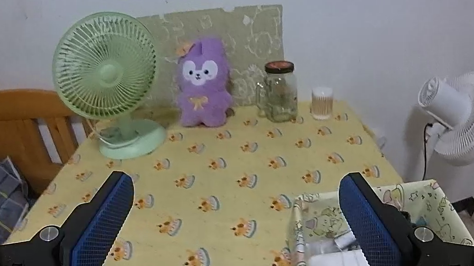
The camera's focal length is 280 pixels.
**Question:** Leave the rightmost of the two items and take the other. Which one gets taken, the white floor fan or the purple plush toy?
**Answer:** the purple plush toy

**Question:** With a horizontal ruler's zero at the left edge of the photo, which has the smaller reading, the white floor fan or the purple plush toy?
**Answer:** the purple plush toy

